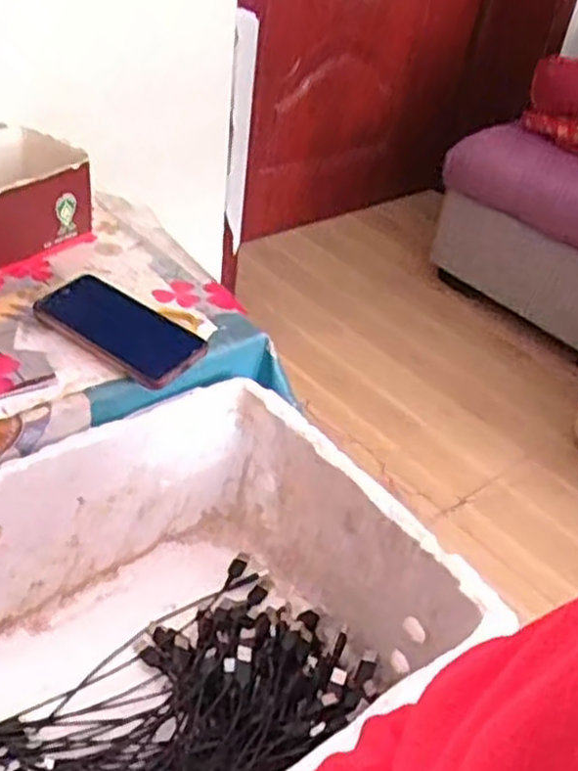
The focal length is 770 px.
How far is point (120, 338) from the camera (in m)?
0.711
